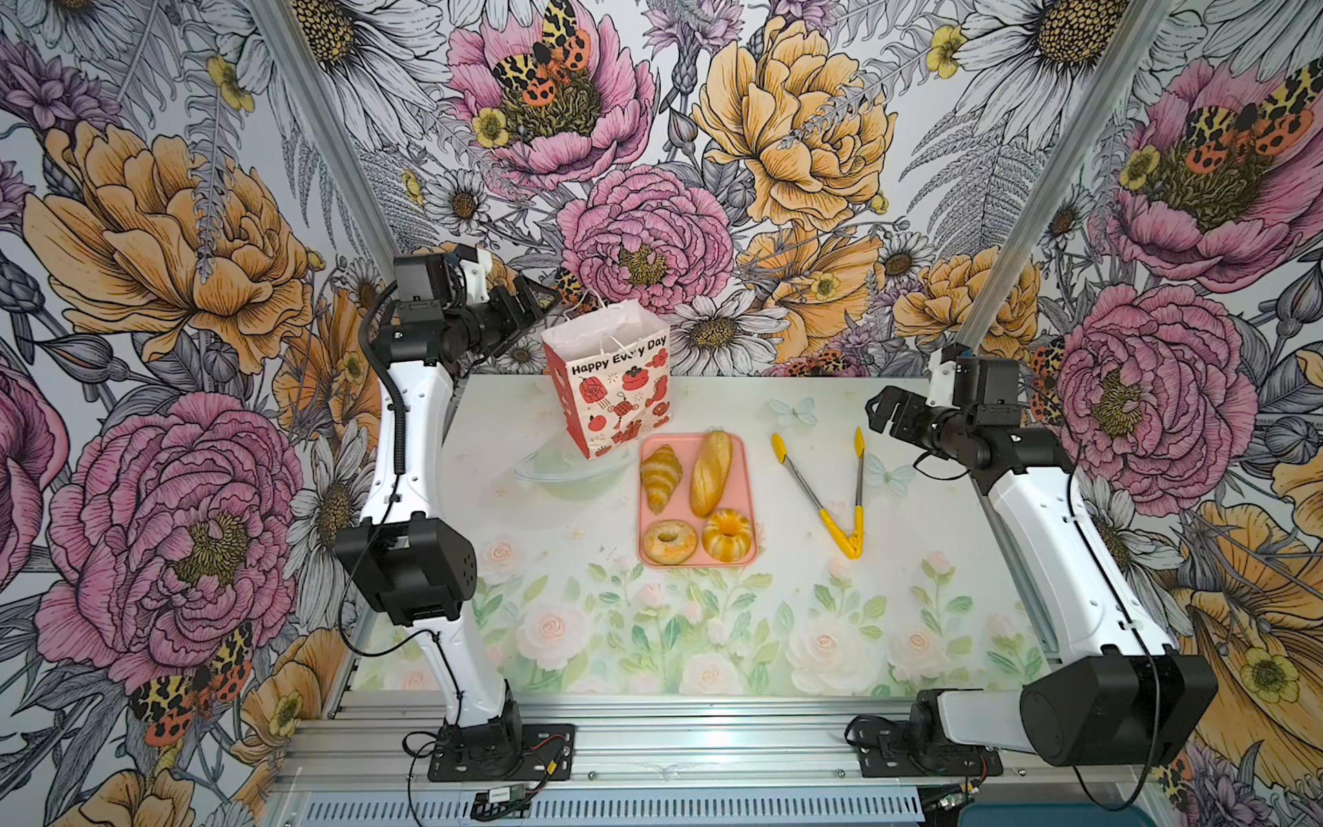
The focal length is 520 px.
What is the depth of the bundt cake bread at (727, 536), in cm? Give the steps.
Endpoints: (727, 508), (727, 564)
Actual size ≈ 10.0 cm
Apparent size = 564 − 508 = 56 px
Depth = focal length × actual size ÷ apparent size = 520 × 10.0 ÷ 56 = 92.9 cm
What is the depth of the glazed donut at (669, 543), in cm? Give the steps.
Endpoints: (642, 543), (696, 543)
Actual size ≈ 9.7 cm
Apparent size = 696 − 642 = 54 px
Depth = focal length × actual size ÷ apparent size = 520 × 9.7 ÷ 54 = 93.4 cm
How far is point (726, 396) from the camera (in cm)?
124.2
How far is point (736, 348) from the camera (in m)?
1.22
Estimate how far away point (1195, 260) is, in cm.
67.5
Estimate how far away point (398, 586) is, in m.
0.52
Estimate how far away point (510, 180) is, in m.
0.92
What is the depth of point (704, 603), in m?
0.90
